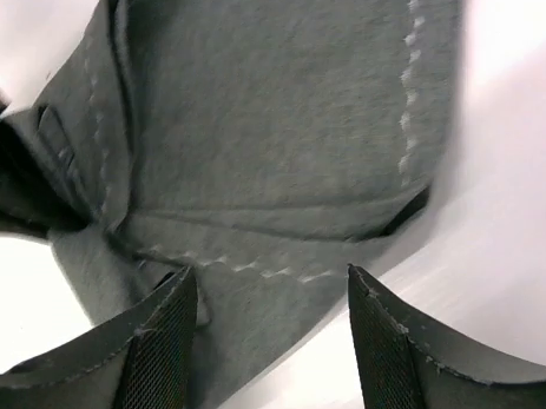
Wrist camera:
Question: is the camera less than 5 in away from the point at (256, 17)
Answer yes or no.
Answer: No

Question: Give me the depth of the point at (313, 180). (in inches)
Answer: The camera is 9.9 in from the point at (313, 180).

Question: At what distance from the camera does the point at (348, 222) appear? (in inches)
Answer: 9.6 in or so.

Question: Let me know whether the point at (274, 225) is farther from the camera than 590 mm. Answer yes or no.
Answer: No

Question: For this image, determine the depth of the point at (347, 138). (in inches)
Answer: It's about 9.7 in away.

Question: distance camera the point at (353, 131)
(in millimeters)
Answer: Its depth is about 246 mm.

